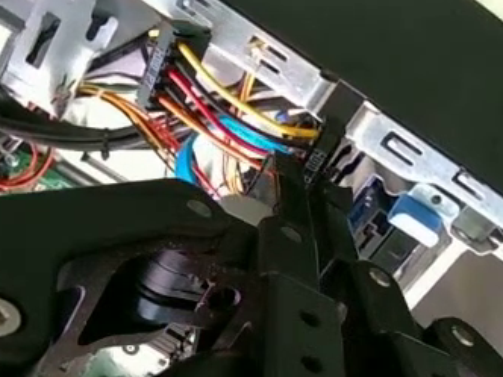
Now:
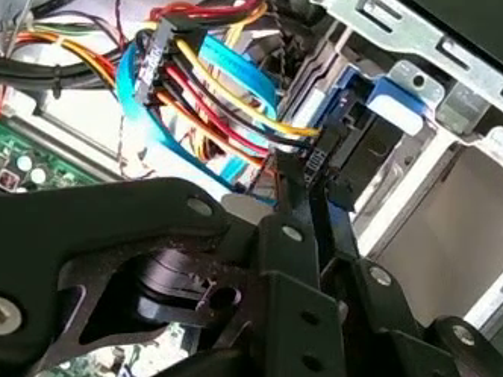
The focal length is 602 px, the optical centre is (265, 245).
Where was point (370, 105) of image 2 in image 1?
[391, 219]
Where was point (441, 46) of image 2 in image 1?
[457, 178]
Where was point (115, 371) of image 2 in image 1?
out of view
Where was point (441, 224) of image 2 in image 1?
[459, 286]
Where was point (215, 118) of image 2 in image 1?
moved
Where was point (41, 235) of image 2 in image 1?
on the gripper
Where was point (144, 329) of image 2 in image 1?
on the gripper
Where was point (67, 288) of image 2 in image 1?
on the gripper
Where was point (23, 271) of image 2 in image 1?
on the gripper
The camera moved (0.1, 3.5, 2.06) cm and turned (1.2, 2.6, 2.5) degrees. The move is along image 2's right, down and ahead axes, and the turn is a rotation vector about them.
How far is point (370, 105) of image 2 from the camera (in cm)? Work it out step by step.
Match in image 1: (391, 219)
Lens distortion: small
With the camera's turn undone = (391, 219) rotated by (-1.2, -2.6, -2.5) degrees = (362, 227)
Disparity in y = 227 − 105 = 122 px
Pixels from centre = 227 − 245 = -18 px
Depth = (focal length × move down − pixels from centre × move ahead) / disparity = (602 × 3.5 − (-18) × 2.06) / 122 = (2107 − (-37.08)) / 122 = 2144.08 / 122 = 17.6 cm
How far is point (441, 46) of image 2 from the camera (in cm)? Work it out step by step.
Match in image 1: (457, 178)
Lens distortion: small
With the camera's turn undone = (457, 178) rotated by (-1.2, -2.6, -2.5) degrees = (424, 184)
Disparity in y = 184 − 46 = 138 px
Pixels from centre = 184 − 245 = -61 px
Depth = (focal length × move down − pixels from centre × move ahead) / disparity = (602 × 3.5 − (-61) × 2.06) / 138 = (2107 − (-125.66)) / 138 = 2232.66 / 138 = 16.2 cm
